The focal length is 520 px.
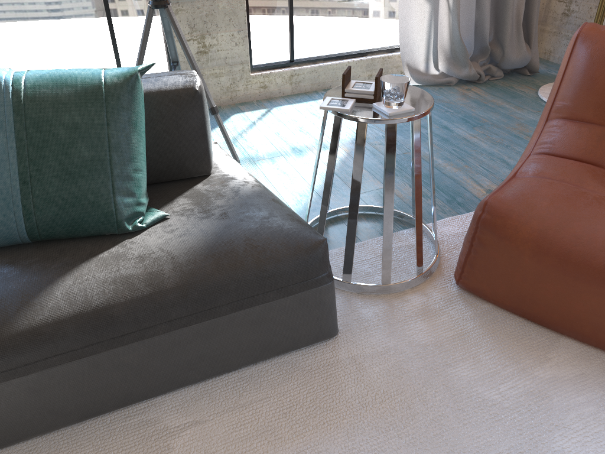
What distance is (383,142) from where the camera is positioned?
2.86 m

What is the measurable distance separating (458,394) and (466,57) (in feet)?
8.72

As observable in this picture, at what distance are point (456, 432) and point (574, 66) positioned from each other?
1348 millimetres

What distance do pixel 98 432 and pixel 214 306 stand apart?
445 mm

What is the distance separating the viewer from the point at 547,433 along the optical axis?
4.44ft

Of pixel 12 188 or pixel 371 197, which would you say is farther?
pixel 371 197

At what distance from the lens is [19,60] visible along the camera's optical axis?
284 centimetres

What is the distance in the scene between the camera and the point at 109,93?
1416mm

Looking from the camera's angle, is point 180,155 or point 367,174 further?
point 367,174

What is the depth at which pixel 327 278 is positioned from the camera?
152 centimetres

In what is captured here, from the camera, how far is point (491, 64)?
147 inches

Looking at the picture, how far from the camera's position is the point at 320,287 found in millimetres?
1518

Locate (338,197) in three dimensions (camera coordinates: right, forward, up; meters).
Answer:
(0.17, 2.39, 0.14)

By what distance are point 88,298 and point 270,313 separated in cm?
48

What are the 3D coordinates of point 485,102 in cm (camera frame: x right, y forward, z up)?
(117, 334, 79)

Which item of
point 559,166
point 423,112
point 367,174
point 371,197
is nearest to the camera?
point 423,112

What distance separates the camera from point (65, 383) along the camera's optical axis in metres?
1.32

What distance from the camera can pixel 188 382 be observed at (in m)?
1.48

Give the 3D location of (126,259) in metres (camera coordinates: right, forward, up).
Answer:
(-0.46, 1.37, -0.09)

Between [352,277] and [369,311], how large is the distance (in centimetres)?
18

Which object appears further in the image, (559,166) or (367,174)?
(367,174)

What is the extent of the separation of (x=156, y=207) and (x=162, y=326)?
1.31 ft

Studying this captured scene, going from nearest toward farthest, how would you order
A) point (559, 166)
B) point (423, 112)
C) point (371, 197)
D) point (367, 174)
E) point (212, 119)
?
point (423, 112) < point (559, 166) < point (371, 197) < point (367, 174) < point (212, 119)
